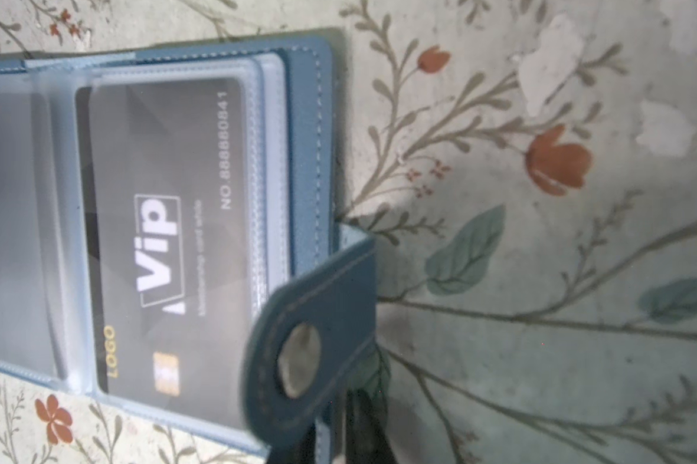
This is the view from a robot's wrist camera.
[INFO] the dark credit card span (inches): 3.4
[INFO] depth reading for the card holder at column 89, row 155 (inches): 4.4
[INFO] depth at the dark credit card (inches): 4.1
